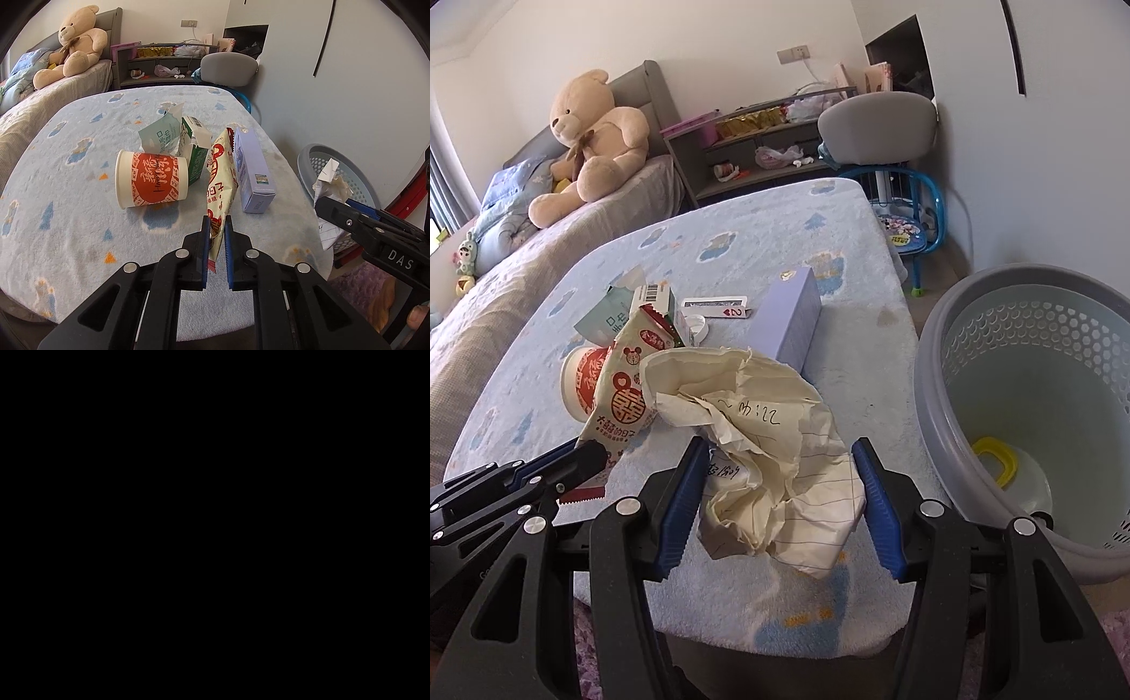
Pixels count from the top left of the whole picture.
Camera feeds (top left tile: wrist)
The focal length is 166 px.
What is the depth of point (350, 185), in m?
0.35
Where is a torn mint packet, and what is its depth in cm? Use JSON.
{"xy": [158, 134], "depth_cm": 17.8}
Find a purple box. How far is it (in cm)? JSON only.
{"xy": [254, 172], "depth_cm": 20.7}
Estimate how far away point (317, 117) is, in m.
0.53
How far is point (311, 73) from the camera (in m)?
0.49
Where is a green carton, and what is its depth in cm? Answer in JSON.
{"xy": [194, 153], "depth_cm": 18.7}
